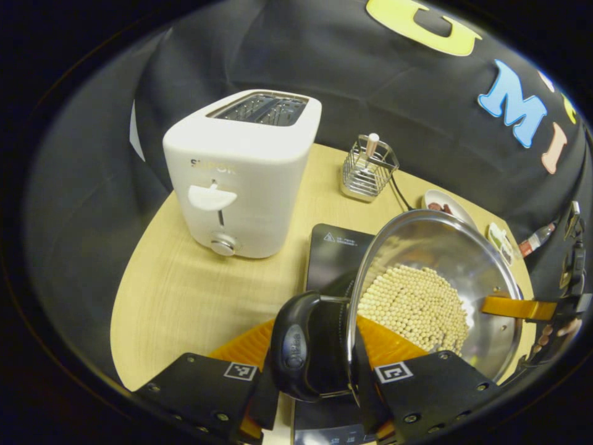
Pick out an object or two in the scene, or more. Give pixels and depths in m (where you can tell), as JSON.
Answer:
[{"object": "pot", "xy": [437, 278], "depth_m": 0.216}, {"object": "white toaster", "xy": [242, 173], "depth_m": 0.135}, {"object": "wire basket", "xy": [367, 170]}]

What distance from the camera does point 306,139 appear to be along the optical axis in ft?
0.467

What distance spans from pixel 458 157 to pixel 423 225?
1.650ft

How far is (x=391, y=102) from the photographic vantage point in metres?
0.364

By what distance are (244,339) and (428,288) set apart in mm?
233

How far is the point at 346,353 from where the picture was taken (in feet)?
0.276

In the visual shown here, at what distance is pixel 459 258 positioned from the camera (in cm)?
20.9

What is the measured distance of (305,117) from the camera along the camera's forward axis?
0.178m

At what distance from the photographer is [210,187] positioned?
5.91 inches

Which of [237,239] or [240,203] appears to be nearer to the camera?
[240,203]

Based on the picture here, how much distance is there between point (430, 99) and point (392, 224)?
0.467 metres

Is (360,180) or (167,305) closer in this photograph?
(167,305)

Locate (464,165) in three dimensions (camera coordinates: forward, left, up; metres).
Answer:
(0.454, -0.551, 0.225)

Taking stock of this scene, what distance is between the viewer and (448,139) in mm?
402

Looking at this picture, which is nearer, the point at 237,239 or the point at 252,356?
the point at 252,356

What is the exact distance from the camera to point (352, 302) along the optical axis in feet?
0.365

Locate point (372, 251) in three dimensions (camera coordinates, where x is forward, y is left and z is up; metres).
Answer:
(0.141, -0.058, -0.026)

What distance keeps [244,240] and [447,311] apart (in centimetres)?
28.5
